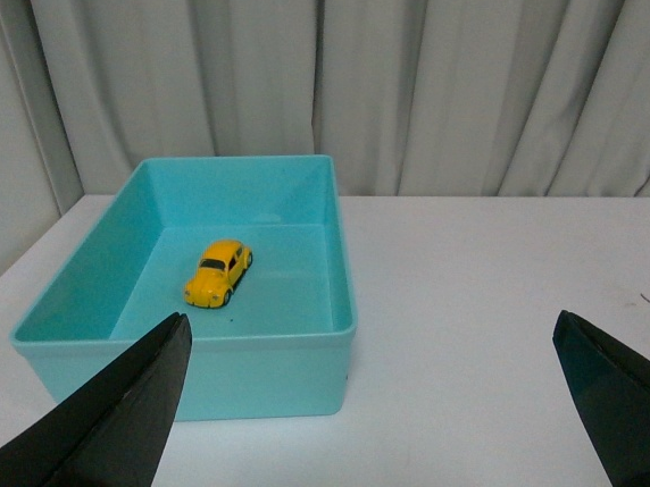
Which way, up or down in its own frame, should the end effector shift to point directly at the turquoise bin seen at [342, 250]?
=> Shift down.
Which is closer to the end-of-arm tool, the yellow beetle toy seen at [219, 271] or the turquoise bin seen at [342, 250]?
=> It's the turquoise bin that's closer.
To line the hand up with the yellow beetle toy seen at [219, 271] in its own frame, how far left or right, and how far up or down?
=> It's 114 mm left and 205 mm down.
